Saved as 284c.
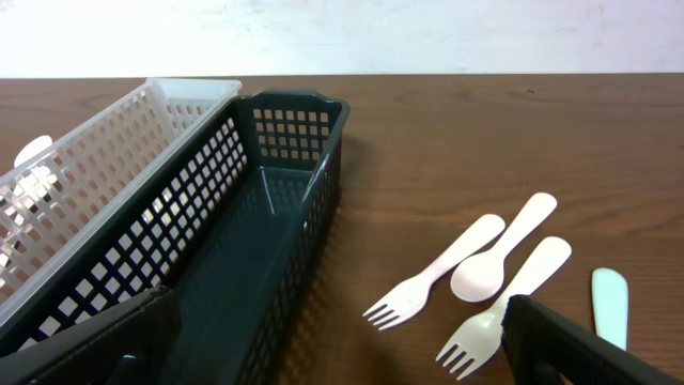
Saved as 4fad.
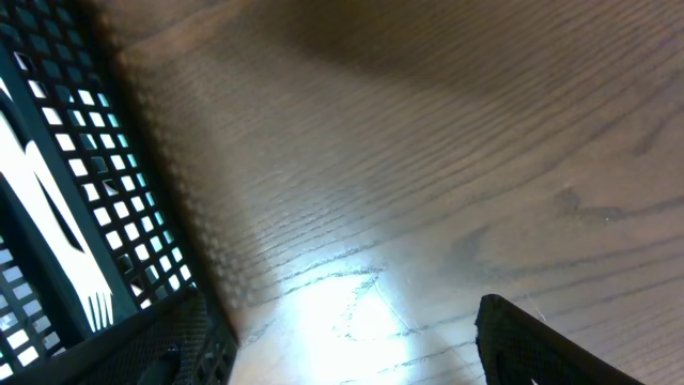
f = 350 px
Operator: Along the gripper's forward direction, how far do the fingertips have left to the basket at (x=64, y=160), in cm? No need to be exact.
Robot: 6
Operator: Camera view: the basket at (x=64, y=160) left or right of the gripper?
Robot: left
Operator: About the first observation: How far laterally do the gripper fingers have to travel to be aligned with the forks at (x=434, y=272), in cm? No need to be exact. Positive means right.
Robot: 8
